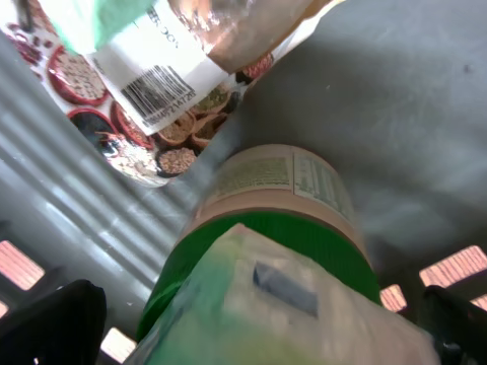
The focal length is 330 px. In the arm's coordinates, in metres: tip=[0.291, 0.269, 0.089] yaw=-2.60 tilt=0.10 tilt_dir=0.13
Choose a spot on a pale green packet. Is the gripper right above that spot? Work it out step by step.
Pale green packet: pixel (88, 20)
Spot straight below the gripper: (269, 197)
Offset right in the image: about -0.040 m
Offset up in the image: about 0.073 m
Image right, in the arm's axes = (cos(yaw), sin(yaw)) = (cos(-2.60), sin(-2.60)) = (-0.857, -0.516)
Image up, in the arm's axes = (-sin(yaw), cos(yaw)) = (0.516, -0.857)
Move = offset right * image right + offset up * image up = -0.040 * (-0.857, -0.516) + 0.073 * (0.516, -0.857) = (0.072, -0.042) m
Target = tip + move = (0.291, 0.269) + (0.072, -0.042) = (0.363, 0.227) m
Length of the move = sqrt(0.072^2 + (-0.042)^2) = 0.083 m
Lined up (within 0.02 m)? 0.083 >= 0.02, so no
